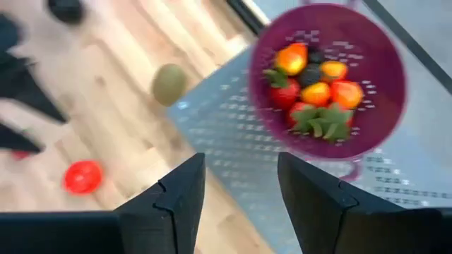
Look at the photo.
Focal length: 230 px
Is the dark berry @ x=309, y=76 on the left or right of the gripper as seen in the photo? right
Could you work out how far sideways the hand must move to line up with the kiwi @ x=170, y=80 (millimeters)? A rough figure will do. left 97
Determine how far the end effector tips are from the purple colander @ x=325, y=25. In millimeters, please. A rough figure will do. 202
